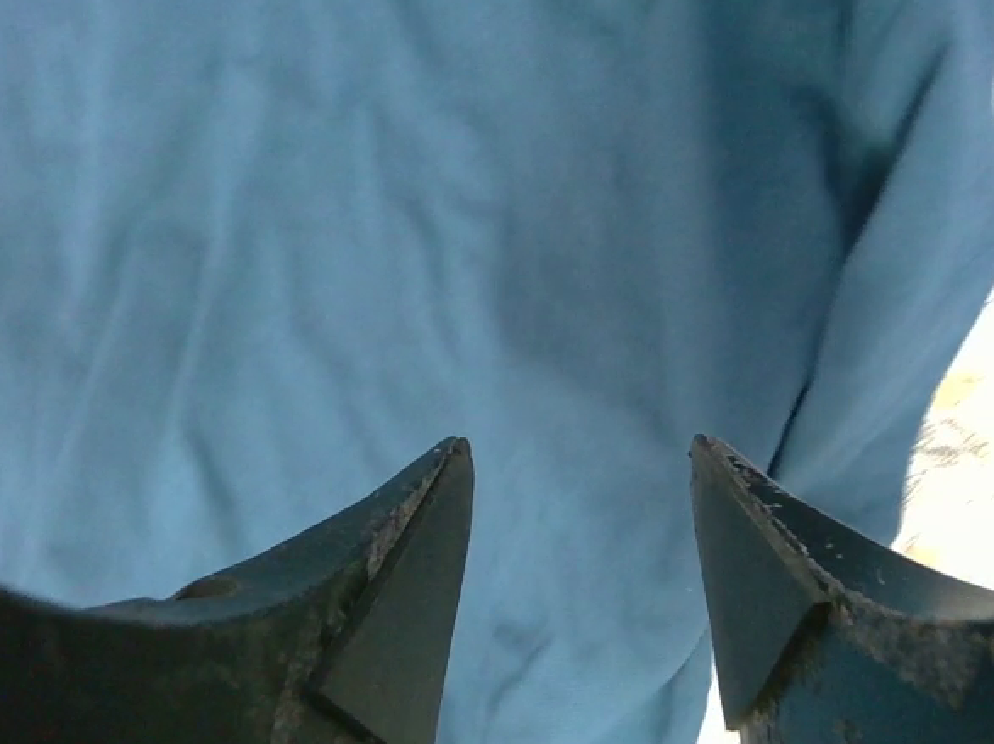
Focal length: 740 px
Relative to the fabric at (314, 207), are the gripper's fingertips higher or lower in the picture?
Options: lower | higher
lower

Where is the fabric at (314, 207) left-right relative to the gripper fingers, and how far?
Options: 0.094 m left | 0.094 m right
0.094 m left

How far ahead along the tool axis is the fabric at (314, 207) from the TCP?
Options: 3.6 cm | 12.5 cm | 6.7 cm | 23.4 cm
12.5 cm

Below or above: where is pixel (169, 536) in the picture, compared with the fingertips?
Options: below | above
below

